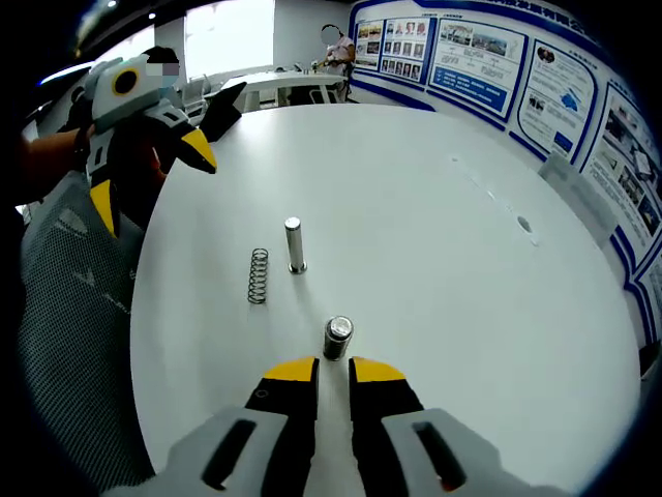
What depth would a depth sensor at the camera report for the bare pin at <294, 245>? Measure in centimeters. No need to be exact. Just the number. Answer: 17
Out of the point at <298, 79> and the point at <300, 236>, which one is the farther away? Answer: point at <298, 79>
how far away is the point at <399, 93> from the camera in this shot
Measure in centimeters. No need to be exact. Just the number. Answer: 245
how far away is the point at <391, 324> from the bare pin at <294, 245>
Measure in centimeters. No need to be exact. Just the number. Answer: 10
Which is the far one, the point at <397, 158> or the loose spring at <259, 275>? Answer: point at <397, 158>
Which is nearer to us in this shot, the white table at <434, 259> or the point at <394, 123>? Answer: white table at <434, 259>
